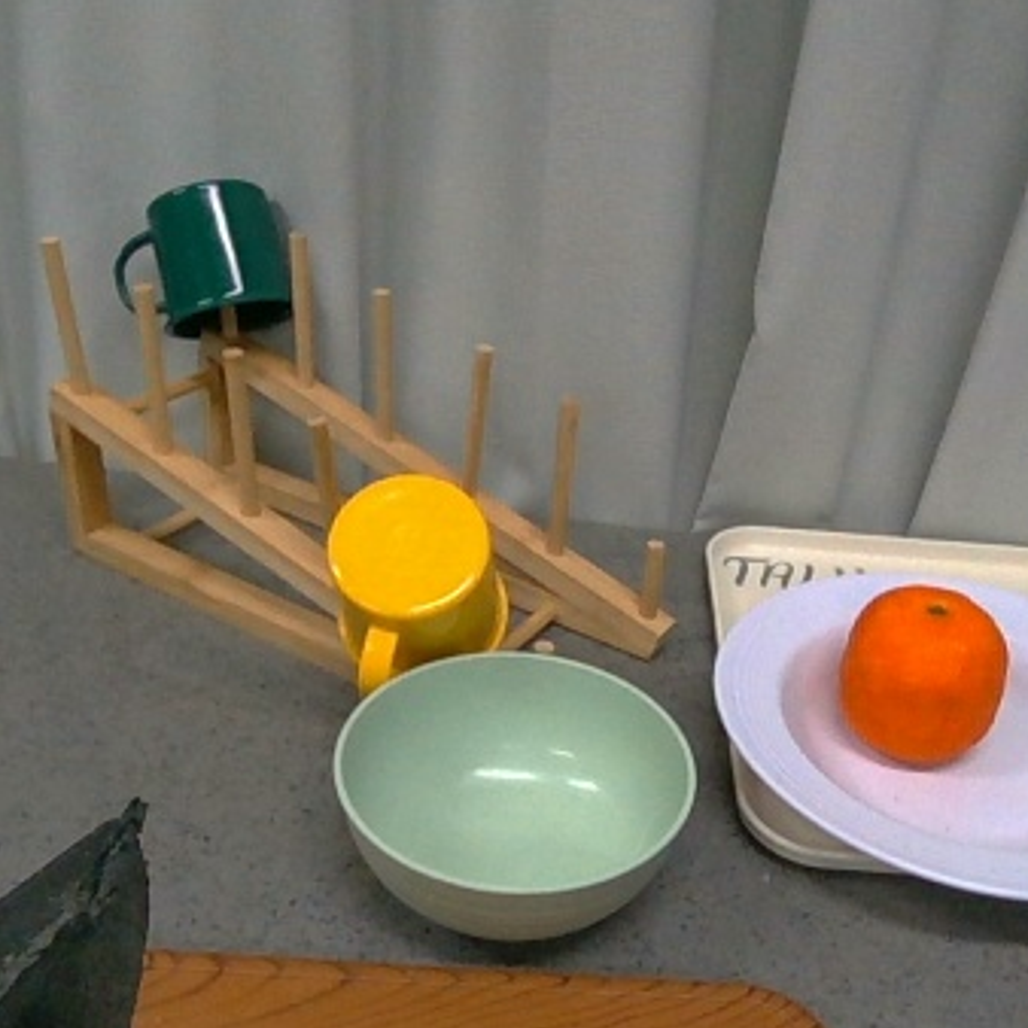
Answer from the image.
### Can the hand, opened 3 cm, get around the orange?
no

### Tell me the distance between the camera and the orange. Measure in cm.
approx. 52.6 cm

